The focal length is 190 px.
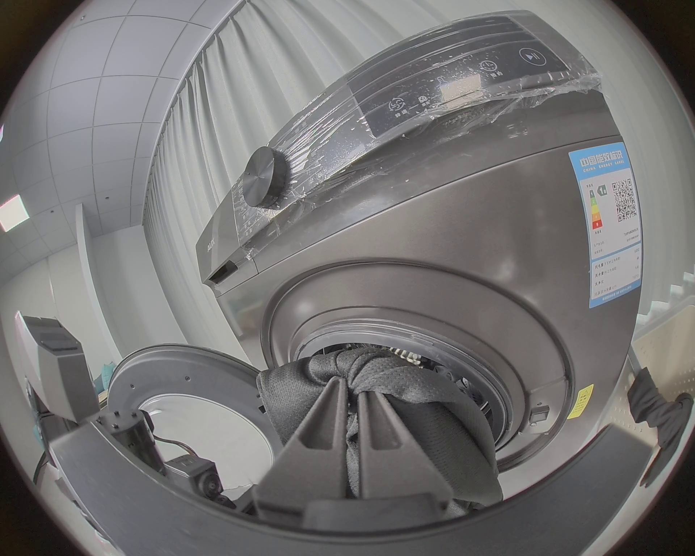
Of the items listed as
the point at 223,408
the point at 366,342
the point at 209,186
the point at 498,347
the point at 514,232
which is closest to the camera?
the point at 514,232

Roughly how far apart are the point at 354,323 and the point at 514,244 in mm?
156

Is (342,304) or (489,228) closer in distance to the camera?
(489,228)

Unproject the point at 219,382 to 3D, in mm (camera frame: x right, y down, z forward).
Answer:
(-219, 177, 256)

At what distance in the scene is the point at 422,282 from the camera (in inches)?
5.73

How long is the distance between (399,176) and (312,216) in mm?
80

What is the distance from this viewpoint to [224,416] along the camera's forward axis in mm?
256

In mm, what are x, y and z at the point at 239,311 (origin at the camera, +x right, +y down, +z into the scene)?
(-190, 59, 299)

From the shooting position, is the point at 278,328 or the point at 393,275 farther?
the point at 278,328

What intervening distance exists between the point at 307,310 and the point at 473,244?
187mm

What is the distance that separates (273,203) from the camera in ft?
0.541

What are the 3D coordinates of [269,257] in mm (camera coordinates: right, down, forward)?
(-90, -23, 205)

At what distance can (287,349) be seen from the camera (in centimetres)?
28.5

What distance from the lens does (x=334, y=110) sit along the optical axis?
0.385 ft

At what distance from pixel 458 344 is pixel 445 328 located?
21 mm

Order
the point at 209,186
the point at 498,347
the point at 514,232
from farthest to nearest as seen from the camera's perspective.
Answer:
the point at 209,186, the point at 498,347, the point at 514,232

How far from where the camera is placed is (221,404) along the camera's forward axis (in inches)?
9.99

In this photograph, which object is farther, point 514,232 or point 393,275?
point 393,275

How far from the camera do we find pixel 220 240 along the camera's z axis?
0.247 metres

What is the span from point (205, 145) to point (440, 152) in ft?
5.168

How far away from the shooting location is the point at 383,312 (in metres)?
0.176

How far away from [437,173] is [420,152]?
1.7cm

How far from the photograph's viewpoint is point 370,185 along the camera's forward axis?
0.412ft
